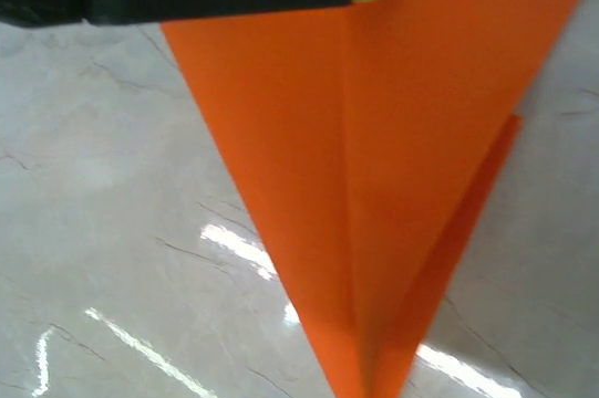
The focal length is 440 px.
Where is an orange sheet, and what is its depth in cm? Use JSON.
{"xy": [361, 124], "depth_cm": 10.4}
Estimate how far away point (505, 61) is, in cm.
8.8
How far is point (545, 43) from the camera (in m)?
0.085
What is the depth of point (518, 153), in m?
0.092
